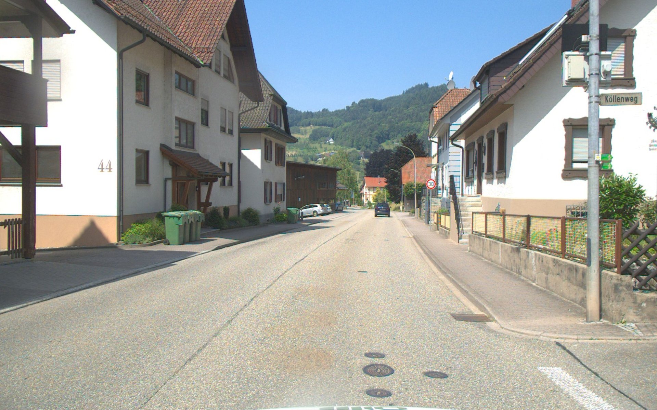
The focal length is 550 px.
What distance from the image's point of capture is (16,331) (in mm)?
6698

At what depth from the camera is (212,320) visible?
716 centimetres

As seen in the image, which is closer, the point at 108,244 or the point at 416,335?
the point at 416,335

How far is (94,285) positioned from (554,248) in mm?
8471

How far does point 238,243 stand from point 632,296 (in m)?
16.4

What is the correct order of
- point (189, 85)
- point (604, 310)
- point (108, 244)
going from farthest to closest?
point (189, 85)
point (108, 244)
point (604, 310)

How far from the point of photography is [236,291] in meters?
9.63

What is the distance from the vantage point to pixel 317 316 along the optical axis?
7.54 m

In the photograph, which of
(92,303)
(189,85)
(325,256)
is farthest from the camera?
(189,85)

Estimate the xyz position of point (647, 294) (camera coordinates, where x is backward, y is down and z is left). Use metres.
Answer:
(-6.89, 1.11, -3.91)

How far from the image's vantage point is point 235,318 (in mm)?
7268

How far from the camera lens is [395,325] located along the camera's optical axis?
23.3 ft

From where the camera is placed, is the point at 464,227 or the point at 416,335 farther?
the point at 464,227

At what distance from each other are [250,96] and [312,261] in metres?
21.2

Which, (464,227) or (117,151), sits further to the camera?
(464,227)

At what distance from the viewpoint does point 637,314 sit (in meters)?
6.92

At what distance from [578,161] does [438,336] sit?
12163mm

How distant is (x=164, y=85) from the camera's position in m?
22.6

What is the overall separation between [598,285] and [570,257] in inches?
85.6

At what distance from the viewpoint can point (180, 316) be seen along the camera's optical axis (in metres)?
7.50

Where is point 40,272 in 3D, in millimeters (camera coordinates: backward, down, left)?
(-11302, 1391, 5994)

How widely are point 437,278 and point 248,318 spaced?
577cm

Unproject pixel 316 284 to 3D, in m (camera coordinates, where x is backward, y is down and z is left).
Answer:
(-10.52, 1.51, 0.33)
